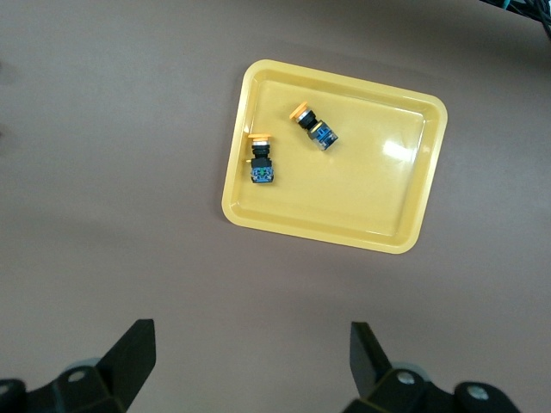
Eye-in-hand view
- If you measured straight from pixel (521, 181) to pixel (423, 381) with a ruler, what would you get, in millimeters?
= 618
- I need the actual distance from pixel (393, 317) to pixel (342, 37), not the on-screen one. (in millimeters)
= 493
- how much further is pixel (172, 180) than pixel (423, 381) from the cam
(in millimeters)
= 453
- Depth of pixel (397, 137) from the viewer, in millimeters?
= 560
